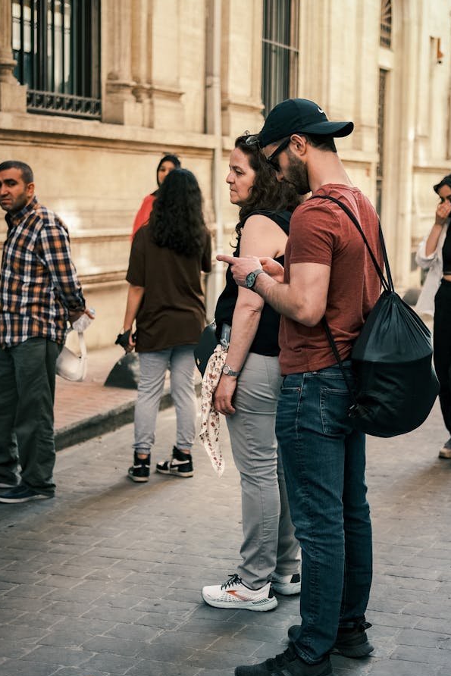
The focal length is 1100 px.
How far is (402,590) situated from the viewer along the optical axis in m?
5.03

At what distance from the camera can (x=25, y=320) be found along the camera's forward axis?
6.48 m

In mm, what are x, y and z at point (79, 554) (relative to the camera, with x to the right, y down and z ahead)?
(-739, 1093, 5572)

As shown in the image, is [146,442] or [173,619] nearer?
[173,619]

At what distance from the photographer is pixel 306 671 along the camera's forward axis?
3986mm

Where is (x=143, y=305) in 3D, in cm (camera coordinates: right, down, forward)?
(-52, -21, 703)

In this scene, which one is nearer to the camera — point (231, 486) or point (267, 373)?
point (267, 373)

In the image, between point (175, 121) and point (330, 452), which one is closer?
point (330, 452)

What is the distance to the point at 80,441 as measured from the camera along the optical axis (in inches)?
323

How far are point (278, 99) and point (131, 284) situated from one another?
10.3 m

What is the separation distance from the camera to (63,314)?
263 inches

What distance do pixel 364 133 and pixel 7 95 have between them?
9.59 metres

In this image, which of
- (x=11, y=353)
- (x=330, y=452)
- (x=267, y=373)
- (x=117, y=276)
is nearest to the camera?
(x=330, y=452)

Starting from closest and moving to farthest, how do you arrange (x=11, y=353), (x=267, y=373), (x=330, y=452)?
(x=330, y=452)
(x=267, y=373)
(x=11, y=353)

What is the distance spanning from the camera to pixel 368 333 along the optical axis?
3840 millimetres

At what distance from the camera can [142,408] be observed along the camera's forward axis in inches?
275

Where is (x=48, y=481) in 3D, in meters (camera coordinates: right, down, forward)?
(-1.07, 0.87, 6.66)

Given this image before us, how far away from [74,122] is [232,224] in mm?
3760

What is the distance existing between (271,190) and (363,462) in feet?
4.05

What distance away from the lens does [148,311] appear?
22.9 feet

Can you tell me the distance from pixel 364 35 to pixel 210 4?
5389mm

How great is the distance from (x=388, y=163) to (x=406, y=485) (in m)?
14.5

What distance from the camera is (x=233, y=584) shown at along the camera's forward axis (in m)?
4.85
